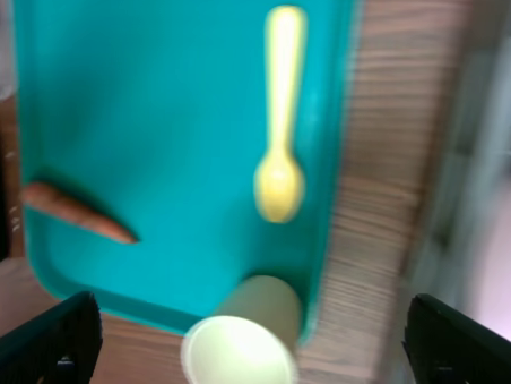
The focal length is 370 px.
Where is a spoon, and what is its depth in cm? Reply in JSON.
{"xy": [279, 176], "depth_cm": 28.4}
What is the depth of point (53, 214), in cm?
35.4
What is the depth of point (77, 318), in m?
0.08
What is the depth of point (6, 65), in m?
0.36
